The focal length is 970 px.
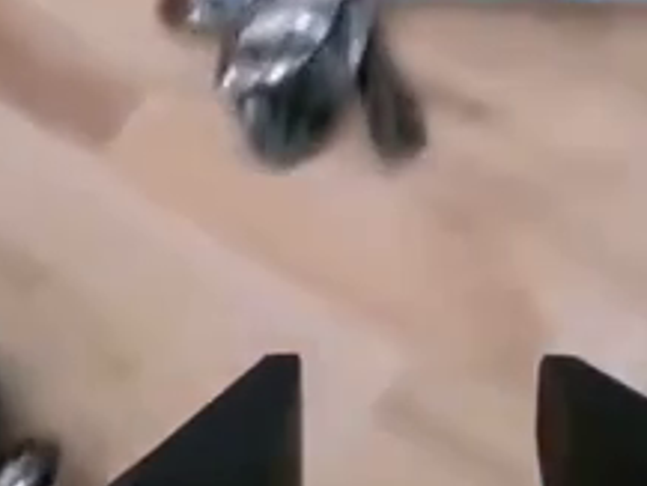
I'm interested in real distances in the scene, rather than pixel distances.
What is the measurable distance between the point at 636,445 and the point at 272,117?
0.279 m

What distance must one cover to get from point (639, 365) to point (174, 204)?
173 mm

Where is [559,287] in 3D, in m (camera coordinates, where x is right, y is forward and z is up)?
(0.073, 0.300, -0.014)

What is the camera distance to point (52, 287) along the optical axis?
0.361 m

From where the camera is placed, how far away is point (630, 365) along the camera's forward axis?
285mm

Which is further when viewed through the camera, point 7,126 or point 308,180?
point 7,126

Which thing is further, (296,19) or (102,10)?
(102,10)

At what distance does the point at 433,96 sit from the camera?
33.7 cm

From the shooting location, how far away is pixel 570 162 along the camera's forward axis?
12.32 inches

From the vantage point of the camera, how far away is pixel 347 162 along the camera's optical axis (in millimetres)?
339

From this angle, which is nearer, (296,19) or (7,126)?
(296,19)

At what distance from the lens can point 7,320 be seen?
1.191 feet

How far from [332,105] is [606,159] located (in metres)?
0.097

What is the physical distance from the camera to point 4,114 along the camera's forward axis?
1.313ft

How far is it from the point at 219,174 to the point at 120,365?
77mm

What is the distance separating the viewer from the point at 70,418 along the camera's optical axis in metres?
0.340

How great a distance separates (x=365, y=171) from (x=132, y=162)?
0.309 feet

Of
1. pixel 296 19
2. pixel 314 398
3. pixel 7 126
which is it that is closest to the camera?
pixel 314 398

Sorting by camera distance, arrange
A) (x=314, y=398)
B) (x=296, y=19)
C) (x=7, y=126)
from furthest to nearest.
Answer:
(x=7, y=126)
(x=296, y=19)
(x=314, y=398)

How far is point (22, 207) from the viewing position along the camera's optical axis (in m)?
0.380

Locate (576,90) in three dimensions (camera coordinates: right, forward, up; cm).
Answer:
(8.4, 32.1, 5.1)

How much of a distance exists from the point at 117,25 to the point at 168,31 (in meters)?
0.025

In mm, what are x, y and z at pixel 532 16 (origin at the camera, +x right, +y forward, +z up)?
(73, 336, 79)
